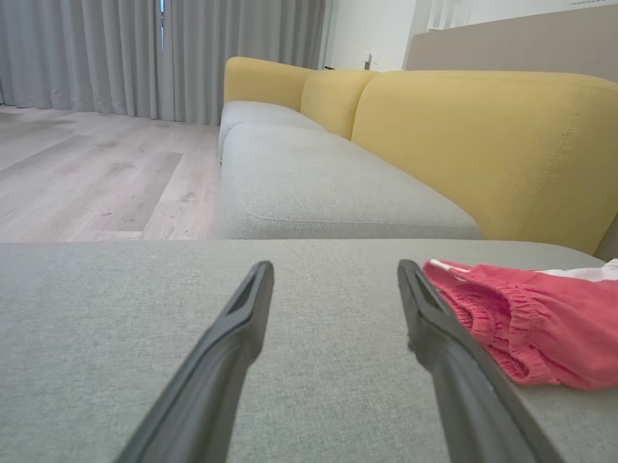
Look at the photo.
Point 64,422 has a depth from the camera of 0.157 m.
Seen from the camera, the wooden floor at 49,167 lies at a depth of 1.604 m.
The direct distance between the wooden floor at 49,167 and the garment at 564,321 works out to 2.044 m.
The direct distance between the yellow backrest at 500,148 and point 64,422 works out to 0.843 m.
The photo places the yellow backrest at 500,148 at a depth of 0.706 m.
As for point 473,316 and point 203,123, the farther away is point 203,123.
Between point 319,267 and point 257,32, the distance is 3.508 m.
